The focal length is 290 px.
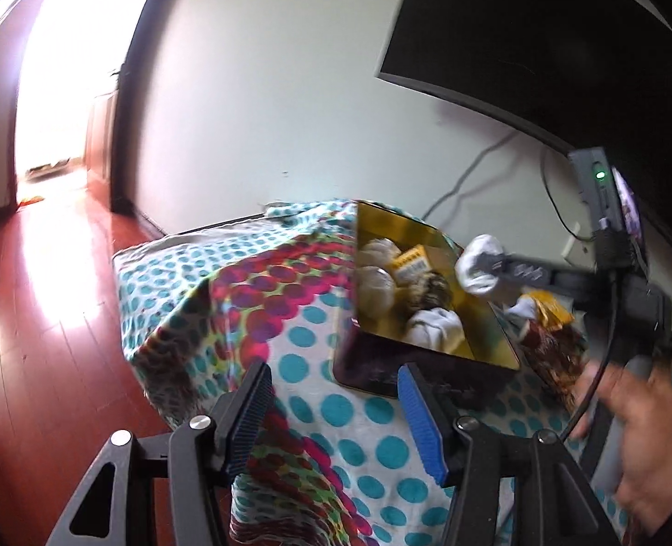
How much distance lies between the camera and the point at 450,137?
1.768 feet

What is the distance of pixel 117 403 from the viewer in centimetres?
58.1

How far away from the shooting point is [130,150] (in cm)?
138.9

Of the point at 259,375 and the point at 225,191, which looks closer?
the point at 259,375

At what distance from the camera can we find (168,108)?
1.047 metres

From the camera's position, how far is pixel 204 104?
0.907 meters

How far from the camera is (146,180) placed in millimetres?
1319

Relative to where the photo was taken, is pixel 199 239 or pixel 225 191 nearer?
pixel 199 239

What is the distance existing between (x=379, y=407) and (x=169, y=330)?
0.908 feet

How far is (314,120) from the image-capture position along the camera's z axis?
2.293 ft

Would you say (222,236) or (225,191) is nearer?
(222,236)

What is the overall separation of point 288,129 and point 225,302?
2.184 ft

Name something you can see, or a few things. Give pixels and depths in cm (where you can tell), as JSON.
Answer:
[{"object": "plain pale wall", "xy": [255, 111], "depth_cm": 78.9}, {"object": "open doorway", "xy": [70, 78]}, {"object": "dark flat screen", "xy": [546, 32]}, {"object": "brightly dotted cloth", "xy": [320, 407], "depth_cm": 18.9}, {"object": "polished red-brown wooden floor", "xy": [47, 296]}]

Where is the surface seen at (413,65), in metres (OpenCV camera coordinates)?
(0.153, -0.413, 0.439)

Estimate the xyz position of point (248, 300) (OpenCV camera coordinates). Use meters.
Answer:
(-0.083, 0.025, 0.260)

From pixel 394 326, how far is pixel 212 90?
1109 millimetres

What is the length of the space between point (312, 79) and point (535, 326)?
0.782 m

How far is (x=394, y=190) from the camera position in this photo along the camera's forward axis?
0.647m
